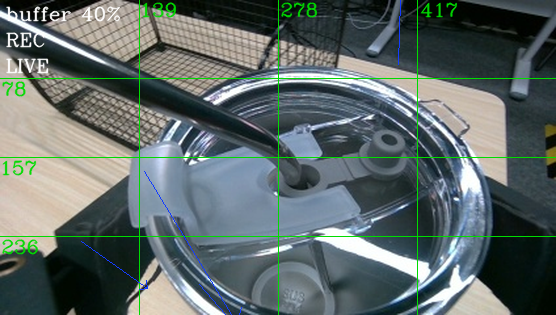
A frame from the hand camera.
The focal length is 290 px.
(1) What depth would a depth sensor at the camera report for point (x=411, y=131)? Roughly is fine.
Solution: 94mm
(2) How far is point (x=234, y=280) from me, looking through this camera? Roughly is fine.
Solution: 67mm
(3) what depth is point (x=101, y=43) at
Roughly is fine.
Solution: 508mm
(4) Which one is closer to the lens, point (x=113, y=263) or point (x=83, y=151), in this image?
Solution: point (x=113, y=263)
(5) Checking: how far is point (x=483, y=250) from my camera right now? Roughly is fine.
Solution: 65mm
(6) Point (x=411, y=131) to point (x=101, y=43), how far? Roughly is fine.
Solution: 582mm
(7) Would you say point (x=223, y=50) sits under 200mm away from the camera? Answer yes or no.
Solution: no
